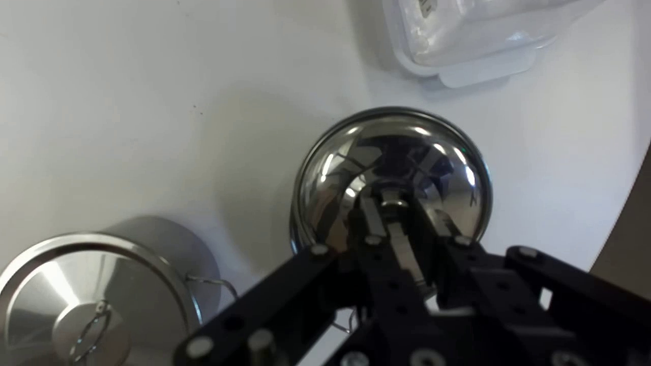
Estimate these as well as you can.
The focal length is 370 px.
**Depth to the silver lid at (x=394, y=131), please.
(A) 762 millimeters (B) 373 millimeters (C) 182 millimeters (D) 1558 millimeters**
C

**Depth to point (x=527, y=211), please.
(A) 133 millimeters (B) 73 millimeters (C) 244 millimeters (D) 447 millimeters**
C

**Depth to point (x=452, y=17), please.
(A) 377 millimeters (B) 726 millimeters (C) 196 millimeters**
C

**Depth to point (x=291, y=67), please.
(A) 232 millimeters (B) 429 millimeters**
A

